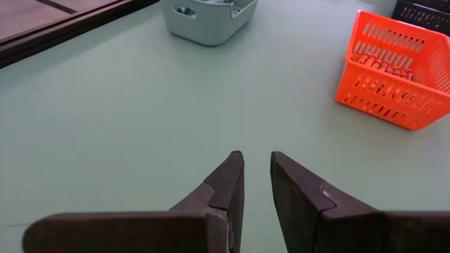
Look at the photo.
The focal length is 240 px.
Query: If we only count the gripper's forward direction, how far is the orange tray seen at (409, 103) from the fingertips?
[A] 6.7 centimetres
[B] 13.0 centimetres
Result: [B]
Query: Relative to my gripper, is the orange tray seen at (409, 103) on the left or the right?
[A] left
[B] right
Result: [B]
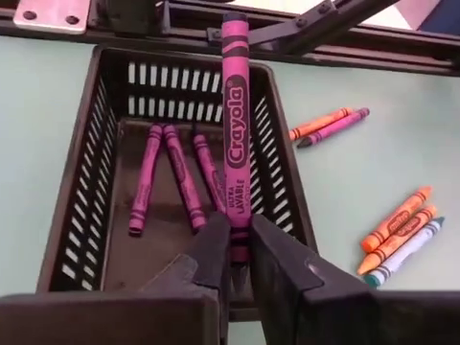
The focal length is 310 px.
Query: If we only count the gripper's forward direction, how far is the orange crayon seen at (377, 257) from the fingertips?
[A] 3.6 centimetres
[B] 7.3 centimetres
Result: [B]
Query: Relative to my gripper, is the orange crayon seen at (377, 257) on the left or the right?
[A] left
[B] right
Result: [B]
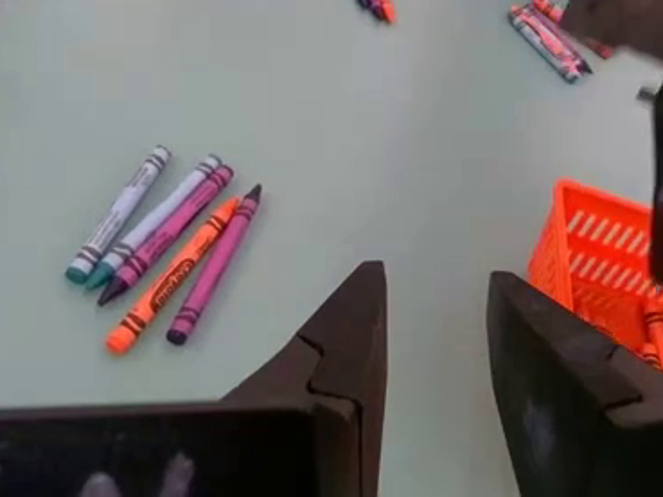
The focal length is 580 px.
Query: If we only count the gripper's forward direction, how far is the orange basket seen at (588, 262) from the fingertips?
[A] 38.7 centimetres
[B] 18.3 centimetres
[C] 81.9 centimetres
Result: [B]
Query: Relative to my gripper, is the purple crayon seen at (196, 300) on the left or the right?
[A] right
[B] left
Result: [B]
